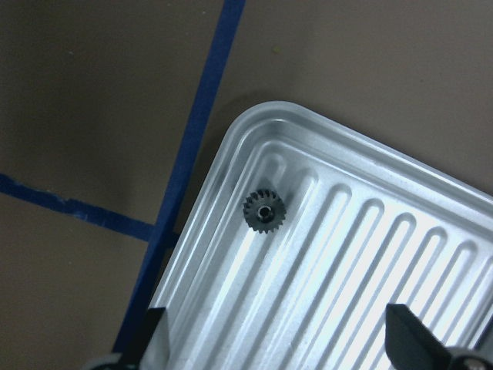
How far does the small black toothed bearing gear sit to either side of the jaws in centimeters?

Left: 0.3cm.

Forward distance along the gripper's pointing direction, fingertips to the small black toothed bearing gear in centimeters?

3.3cm.

